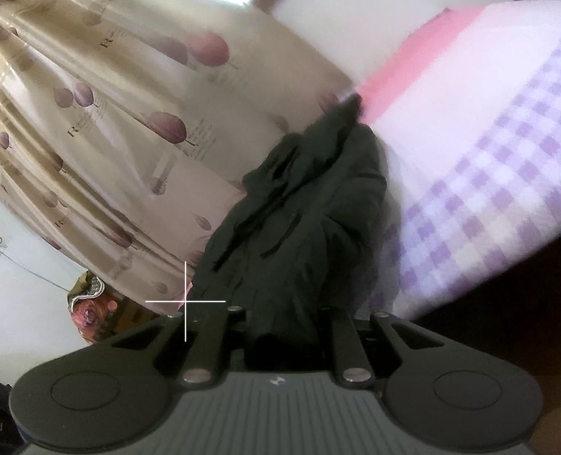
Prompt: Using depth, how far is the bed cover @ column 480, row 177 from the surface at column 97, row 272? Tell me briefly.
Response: Just about 1498mm.

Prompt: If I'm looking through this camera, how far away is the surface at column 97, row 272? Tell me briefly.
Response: 1161mm, roughly.

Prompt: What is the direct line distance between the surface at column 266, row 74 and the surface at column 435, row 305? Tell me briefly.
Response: 702mm

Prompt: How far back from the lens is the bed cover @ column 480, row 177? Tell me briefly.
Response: Somewhere near 156mm.

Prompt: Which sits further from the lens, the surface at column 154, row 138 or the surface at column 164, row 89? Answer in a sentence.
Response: The surface at column 154, row 138 sits farther back.

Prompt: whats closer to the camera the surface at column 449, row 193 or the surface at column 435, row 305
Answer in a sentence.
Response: The surface at column 435, row 305 is closer to the camera.

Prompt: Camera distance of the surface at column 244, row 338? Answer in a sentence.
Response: The camera is 89mm from the surface at column 244, row 338.

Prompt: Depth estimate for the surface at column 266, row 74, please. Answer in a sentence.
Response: That's 657mm.

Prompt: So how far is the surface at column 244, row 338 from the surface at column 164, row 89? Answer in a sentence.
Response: The distance is about 847mm.

